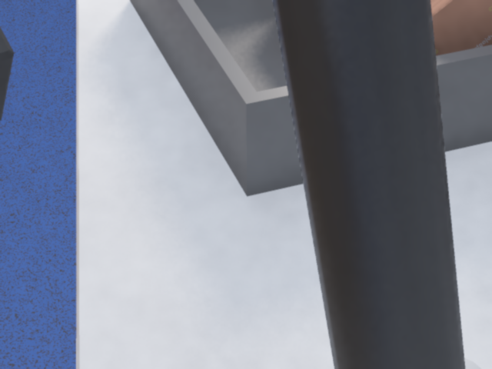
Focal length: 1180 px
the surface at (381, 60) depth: 36 cm
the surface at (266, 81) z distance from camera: 92 cm
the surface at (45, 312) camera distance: 207 cm
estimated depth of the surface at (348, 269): 40 cm
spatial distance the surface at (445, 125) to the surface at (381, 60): 48 cm
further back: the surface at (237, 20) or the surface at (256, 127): The surface at (237, 20)
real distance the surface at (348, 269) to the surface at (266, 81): 52 cm
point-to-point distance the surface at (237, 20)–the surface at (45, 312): 119 cm
